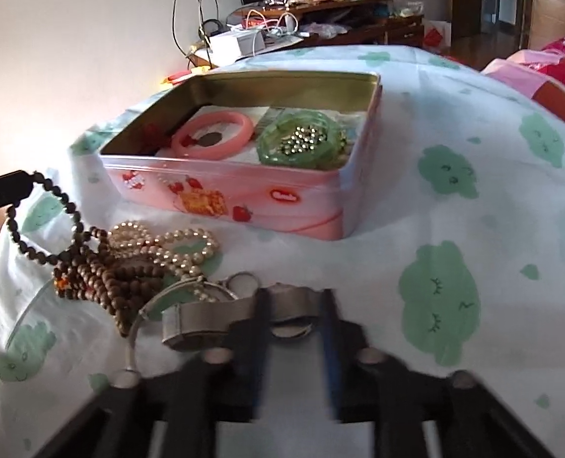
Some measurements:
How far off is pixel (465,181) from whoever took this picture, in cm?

18.2

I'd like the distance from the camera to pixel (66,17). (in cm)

85.1

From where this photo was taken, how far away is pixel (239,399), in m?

0.067

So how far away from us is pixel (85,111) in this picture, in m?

1.194

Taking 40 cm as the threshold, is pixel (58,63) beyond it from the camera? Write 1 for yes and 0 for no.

1

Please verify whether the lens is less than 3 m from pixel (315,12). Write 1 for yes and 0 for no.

1

